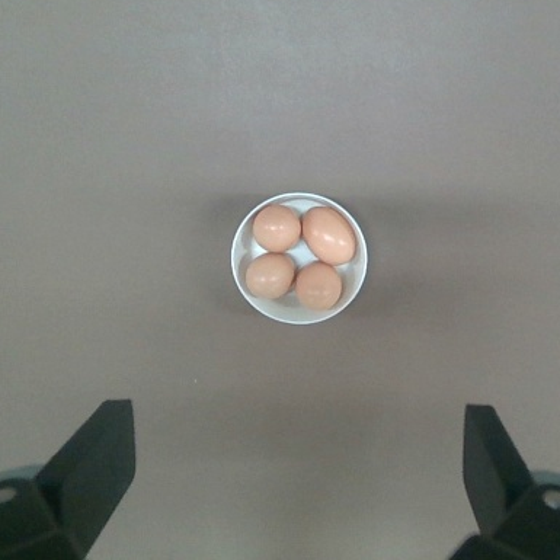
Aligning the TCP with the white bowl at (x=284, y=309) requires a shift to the left.
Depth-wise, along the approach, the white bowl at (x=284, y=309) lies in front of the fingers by 34 centimeters.
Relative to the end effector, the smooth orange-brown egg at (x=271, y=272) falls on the left.
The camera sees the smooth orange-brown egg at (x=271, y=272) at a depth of 49 centimeters.
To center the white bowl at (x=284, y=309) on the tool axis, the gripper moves 4 centimeters left and 7 centimeters down.
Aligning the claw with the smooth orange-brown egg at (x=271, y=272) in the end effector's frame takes 5 centimeters left and 3 centimeters down.
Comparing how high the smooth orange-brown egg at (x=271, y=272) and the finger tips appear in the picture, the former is higher.
